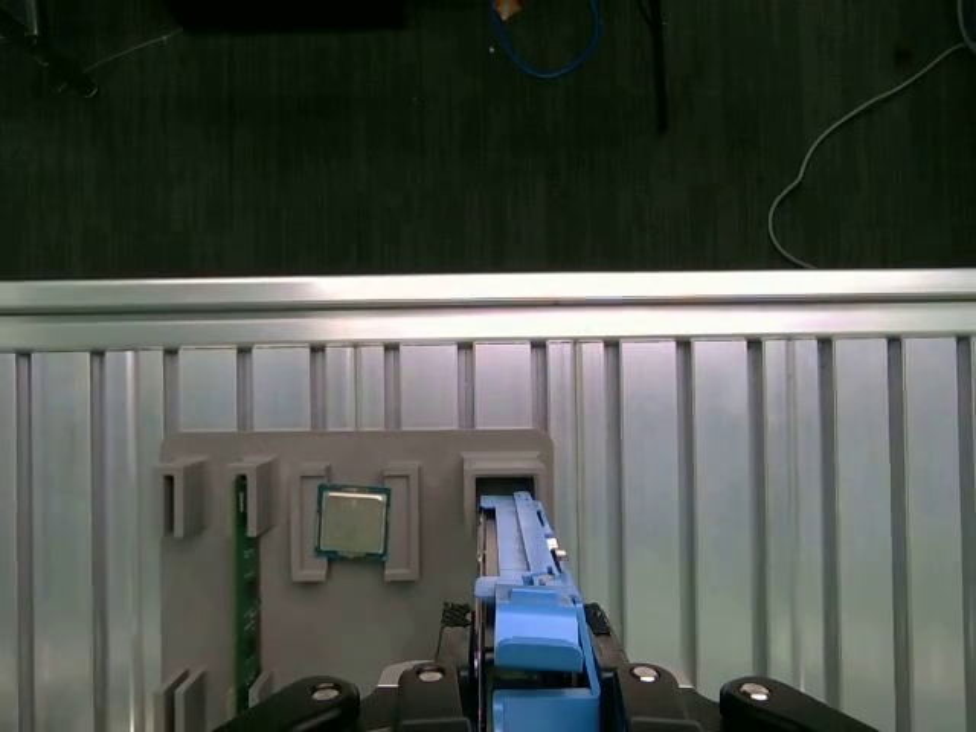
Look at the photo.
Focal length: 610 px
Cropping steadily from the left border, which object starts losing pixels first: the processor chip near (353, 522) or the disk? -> The processor chip.
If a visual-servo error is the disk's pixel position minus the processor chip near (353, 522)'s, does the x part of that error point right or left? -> Right.
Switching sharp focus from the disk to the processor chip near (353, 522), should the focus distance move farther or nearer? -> Farther.
